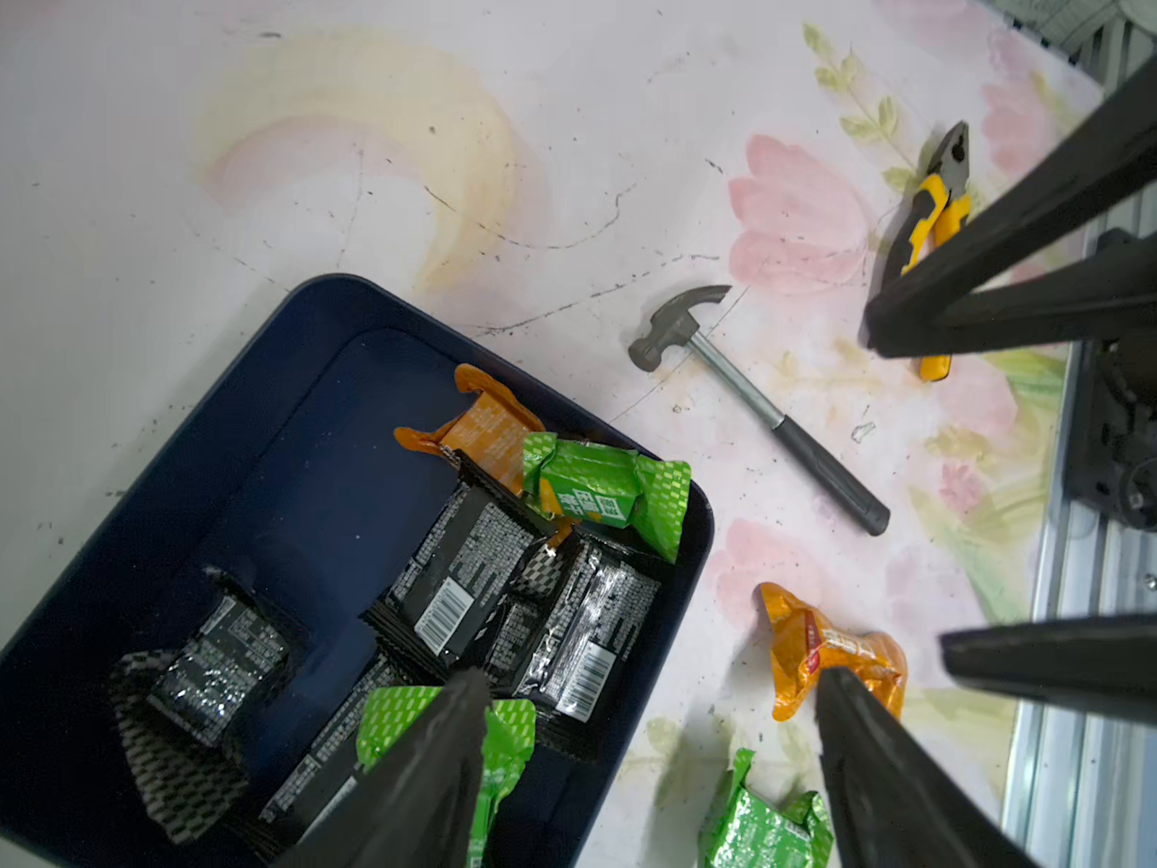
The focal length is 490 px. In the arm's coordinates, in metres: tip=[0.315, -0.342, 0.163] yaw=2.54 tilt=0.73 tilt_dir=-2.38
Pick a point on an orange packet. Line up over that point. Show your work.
Orange packet: at (823, 645)
Spot straight below the gripper: (603, 618)
Gap right in the picture ≈ 0.104 m
Gap up in the picture ≈ -0.014 m
Picture right, in the arm's axes = (cos(yaw), sin(yaw)) = (cos(2.54), sin(2.54)) = (-0.824, 0.566)
Picture up, in the arm's axes = (-sin(yaw), cos(yaw)) = (-0.566, -0.824)
Move = gap right · picture right + gap up · picture up = 0.104 · (-0.824, 0.566) + (-0.014) · (-0.566, -0.824) = (-0.078, 0.070) m
Goal = tip + move = (0.315, -0.342) + (-0.078, 0.070) = (0.237, -0.272) m
Length of the move = √((-0.078)² + 0.070²) = 0.105 m
Lined up before moving (within 0.02 m)? 0.105 ≥ 0.02, so no
